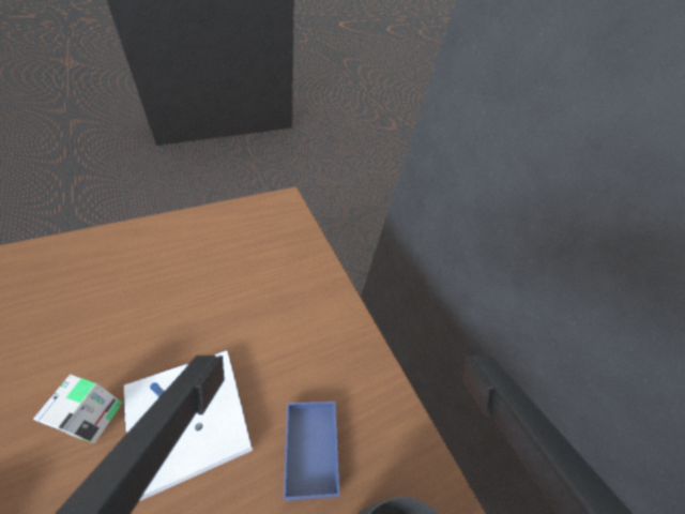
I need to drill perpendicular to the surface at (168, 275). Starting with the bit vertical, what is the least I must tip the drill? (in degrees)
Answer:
0
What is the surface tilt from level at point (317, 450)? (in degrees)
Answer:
0
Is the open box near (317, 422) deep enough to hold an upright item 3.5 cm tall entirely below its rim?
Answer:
No
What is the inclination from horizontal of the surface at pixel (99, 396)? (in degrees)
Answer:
90
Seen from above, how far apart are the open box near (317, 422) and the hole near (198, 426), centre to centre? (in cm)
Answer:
11.9
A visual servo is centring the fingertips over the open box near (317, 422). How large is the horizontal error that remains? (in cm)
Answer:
0.9
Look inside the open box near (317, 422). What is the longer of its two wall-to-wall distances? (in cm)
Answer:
8.4
